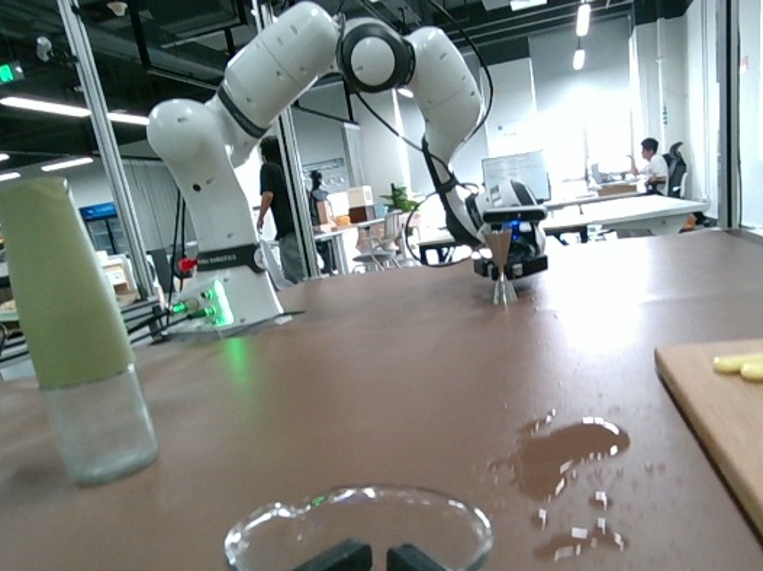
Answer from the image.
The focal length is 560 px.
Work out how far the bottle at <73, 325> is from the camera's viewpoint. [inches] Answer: 16.7
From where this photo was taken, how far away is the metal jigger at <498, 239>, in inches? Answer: 36.3
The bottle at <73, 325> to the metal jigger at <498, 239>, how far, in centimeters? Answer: 65.2
